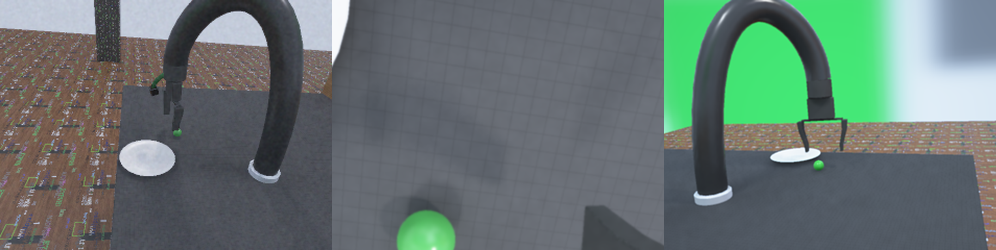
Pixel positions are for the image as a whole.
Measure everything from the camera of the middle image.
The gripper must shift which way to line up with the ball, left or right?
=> Left
